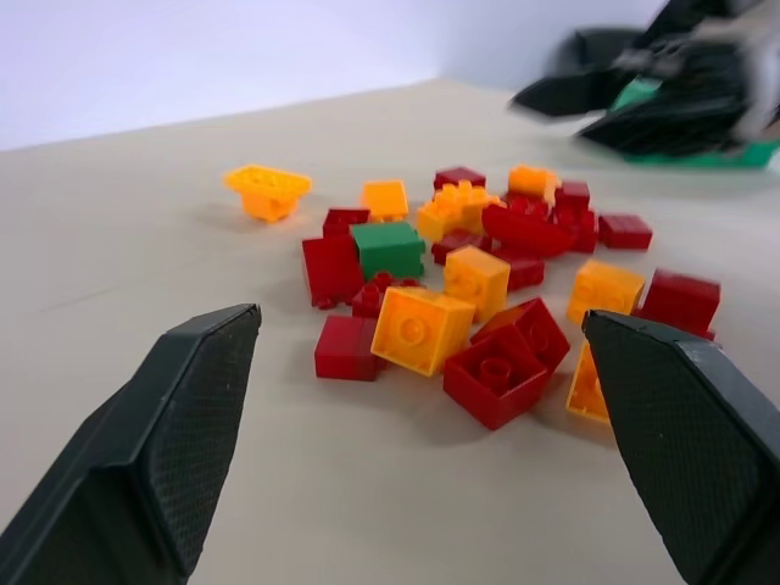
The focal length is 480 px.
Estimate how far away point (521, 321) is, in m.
0.217
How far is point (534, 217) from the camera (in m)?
0.327
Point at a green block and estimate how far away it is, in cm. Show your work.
Position in the image: (391, 249)
Opposite edges: (359, 251), (425, 249)
Apparent size = √((425 - 359)² + (251 - 249)²) = 66 px
Physical size ≈ 4.0 cm
Distance = focal length · physical size / apparent size = 480 · 4.0 / 66 = 29.1 cm
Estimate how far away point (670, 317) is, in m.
0.240
